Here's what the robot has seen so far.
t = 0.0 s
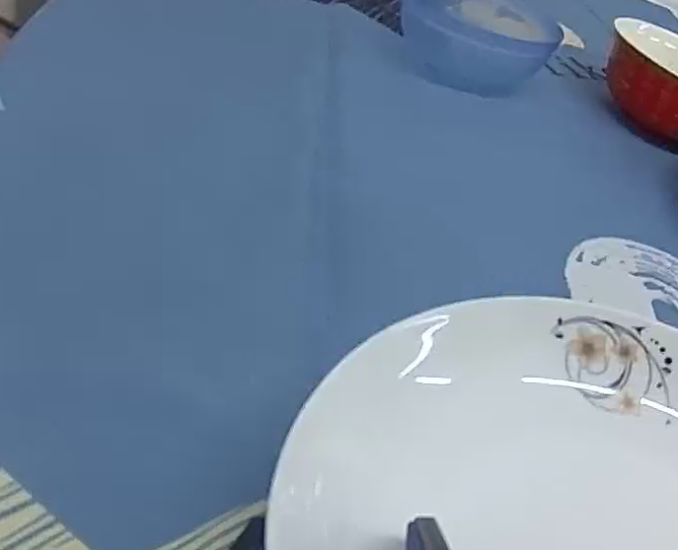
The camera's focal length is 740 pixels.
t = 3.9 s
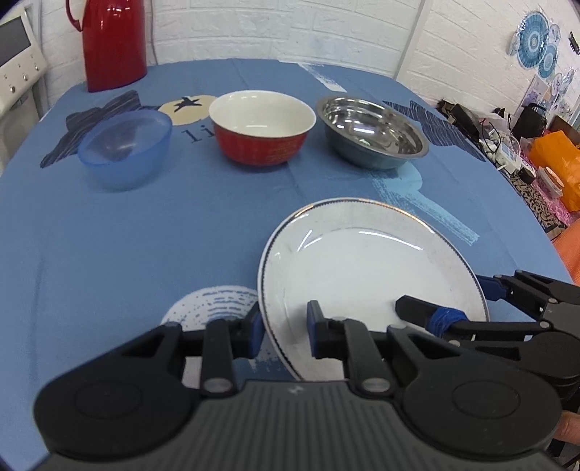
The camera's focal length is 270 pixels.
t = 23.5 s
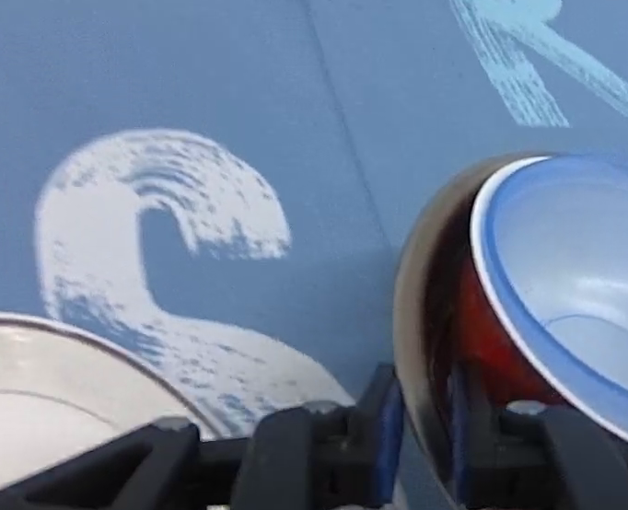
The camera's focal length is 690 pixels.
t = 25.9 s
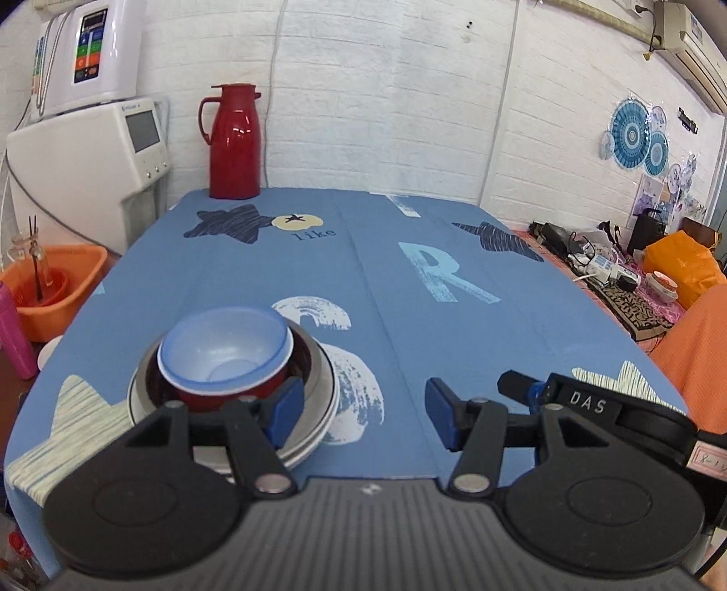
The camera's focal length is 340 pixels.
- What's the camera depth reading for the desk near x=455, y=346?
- ~16.0 inches
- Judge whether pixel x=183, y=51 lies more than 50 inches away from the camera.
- no
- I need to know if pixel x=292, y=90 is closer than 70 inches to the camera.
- yes
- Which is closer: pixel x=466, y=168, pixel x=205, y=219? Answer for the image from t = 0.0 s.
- pixel x=205, y=219
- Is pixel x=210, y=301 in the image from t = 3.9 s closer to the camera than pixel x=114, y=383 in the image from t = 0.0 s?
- yes
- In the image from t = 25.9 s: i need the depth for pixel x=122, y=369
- ~11.2 inches
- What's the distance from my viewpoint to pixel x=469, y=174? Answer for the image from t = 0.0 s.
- ~13.8 inches
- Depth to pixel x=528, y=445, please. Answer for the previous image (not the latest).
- ~4.0 inches
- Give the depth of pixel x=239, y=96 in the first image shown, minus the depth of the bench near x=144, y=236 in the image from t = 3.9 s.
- 6.2 inches
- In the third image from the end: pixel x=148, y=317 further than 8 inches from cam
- no
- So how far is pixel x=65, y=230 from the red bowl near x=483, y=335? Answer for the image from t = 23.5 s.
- ~7.3 inches
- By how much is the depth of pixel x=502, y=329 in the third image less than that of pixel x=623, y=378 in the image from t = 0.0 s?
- 2.6 inches
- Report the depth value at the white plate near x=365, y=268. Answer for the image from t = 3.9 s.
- ~7.9 inches
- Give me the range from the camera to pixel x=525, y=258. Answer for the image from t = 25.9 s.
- ~27.6 inches
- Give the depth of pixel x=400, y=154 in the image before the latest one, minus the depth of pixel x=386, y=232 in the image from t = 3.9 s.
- 3.9 inches
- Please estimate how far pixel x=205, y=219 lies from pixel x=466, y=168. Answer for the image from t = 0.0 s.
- ~5.5 inches
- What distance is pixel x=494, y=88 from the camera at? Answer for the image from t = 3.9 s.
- ~31.0 inches
